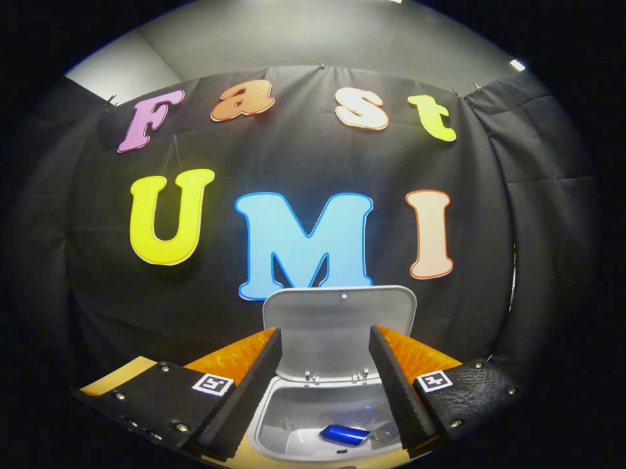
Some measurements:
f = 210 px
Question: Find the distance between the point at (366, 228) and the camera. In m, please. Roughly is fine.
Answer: 0.54 meters.

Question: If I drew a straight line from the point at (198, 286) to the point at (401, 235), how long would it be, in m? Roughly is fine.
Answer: 0.59 meters.

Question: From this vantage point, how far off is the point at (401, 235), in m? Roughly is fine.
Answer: 0.55 meters.

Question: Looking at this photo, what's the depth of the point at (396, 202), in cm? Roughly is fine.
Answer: 55 centimeters.

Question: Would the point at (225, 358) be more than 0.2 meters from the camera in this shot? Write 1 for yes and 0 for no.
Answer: 0

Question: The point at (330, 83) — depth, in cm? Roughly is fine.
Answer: 59 centimeters.

